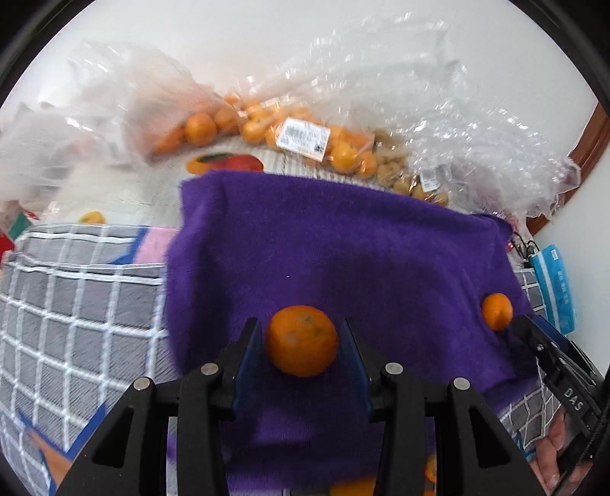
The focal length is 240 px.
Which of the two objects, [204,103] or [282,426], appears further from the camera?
[204,103]

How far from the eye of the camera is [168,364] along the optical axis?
0.12 metres

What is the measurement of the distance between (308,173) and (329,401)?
215 mm

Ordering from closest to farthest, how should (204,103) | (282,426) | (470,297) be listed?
1. (282,426)
2. (470,297)
3. (204,103)

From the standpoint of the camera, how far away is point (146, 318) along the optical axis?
0.432 feet

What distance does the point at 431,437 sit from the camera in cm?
11.1

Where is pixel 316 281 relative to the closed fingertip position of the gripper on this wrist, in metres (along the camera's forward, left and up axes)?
(0.042, -0.012, 0.022)

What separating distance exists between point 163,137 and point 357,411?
30.8 centimetres

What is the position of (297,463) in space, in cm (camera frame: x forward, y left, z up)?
(10.0, 0.2, -11.5)

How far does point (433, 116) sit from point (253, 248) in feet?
0.87

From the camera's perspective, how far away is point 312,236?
18.9cm

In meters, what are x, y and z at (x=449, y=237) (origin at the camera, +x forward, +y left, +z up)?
(0.226, -0.167, 0.031)

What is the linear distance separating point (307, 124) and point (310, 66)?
73 millimetres

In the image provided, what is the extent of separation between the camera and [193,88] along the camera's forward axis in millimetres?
171

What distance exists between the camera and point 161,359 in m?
0.12

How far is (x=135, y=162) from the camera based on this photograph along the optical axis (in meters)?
0.18

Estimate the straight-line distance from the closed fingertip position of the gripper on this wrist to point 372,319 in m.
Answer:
0.07

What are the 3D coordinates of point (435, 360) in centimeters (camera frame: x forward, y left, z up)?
(15.8, -11.0, -7.8)

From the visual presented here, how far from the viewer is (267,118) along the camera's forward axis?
232 mm

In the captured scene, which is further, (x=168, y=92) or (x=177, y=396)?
(x=168, y=92)

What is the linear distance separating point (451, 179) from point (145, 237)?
337 millimetres

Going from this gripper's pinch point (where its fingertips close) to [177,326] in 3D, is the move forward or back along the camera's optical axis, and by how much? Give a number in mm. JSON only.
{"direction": "back", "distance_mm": 26}

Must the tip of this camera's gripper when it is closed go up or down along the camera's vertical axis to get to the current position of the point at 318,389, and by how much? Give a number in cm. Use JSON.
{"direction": "down", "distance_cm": 4.4}

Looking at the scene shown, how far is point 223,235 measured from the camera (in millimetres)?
155

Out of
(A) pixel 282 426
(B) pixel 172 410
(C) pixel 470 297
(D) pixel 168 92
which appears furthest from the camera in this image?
(C) pixel 470 297

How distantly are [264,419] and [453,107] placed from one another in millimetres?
364

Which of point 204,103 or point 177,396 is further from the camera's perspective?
point 204,103
